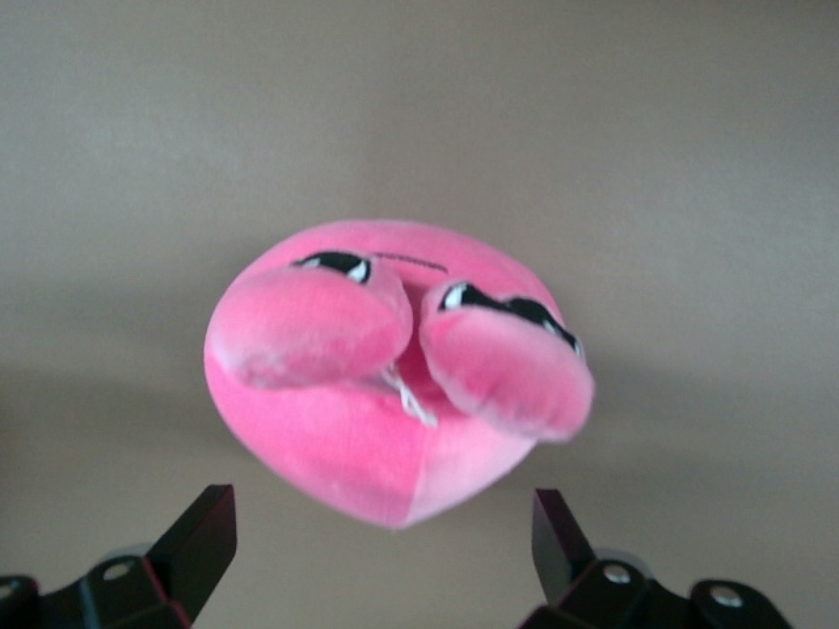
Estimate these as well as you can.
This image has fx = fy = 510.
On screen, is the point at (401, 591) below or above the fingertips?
below
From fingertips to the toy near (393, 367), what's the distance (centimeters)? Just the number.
4
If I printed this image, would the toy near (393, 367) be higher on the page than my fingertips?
yes
